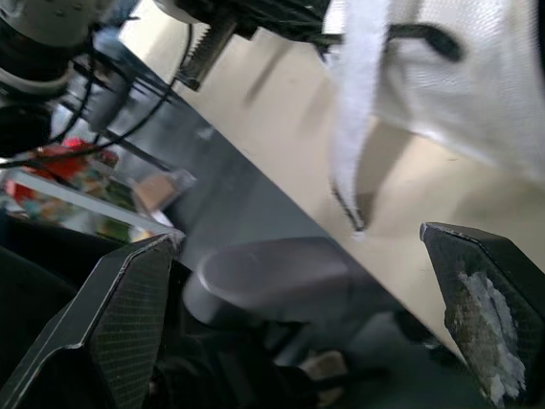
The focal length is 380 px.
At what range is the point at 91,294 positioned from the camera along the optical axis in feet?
0.224

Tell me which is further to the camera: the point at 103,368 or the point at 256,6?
the point at 256,6

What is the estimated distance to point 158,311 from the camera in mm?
88

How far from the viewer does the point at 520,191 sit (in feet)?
0.370

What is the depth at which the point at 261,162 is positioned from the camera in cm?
20.7

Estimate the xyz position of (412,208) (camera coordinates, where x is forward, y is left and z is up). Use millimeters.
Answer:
(137, -51, -2)

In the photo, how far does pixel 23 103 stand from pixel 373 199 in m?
0.268

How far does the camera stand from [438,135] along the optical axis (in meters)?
0.137

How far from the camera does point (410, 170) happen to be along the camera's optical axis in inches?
5.62

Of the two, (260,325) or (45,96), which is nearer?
(45,96)

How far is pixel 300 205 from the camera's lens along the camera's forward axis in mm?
174

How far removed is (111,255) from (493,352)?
0.079m

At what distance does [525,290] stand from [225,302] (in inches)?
13.29

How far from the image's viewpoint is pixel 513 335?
0.064m

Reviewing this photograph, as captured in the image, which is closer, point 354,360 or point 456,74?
point 456,74

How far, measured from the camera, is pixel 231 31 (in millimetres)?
196

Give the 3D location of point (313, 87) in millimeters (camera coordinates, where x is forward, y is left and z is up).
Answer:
(200, -22, 62)

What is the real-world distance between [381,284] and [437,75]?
0.237 ft

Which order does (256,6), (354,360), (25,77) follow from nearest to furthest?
(256,6) < (25,77) < (354,360)

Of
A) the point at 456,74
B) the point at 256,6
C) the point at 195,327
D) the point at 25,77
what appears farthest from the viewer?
the point at 195,327

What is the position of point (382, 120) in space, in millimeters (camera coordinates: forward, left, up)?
(158, -46, 35)

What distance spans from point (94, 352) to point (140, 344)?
0.016 m

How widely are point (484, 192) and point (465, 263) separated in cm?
5.2
